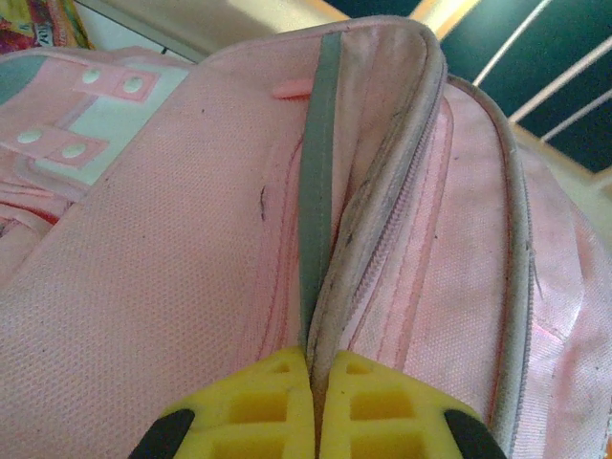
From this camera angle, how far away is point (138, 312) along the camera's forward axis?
0.399 feet

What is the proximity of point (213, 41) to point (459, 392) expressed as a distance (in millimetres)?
437

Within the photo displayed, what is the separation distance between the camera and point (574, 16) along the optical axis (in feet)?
1.149

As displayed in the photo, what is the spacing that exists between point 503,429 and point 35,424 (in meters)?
0.134

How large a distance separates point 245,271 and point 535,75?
1.397ft

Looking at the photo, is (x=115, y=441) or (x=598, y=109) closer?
(x=115, y=441)

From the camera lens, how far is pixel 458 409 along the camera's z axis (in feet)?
0.212

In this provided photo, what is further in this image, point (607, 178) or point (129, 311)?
point (607, 178)

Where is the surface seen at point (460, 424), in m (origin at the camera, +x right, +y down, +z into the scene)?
(0.025, 0.031, 0.060)

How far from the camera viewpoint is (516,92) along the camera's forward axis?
426 mm

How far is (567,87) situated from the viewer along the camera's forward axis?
411mm

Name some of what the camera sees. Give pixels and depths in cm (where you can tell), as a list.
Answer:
- grey strip (318, 172)
- student bag (173, 269): 12.9 cm

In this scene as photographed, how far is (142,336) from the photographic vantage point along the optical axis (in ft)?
0.390

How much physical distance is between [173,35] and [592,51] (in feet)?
1.435

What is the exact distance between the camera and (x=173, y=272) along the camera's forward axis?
12.9 cm

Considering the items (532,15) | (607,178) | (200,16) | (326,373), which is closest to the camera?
(326,373)

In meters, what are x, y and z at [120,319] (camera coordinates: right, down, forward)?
(-0.059, 0.028, 0.120)

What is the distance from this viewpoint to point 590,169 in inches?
19.95
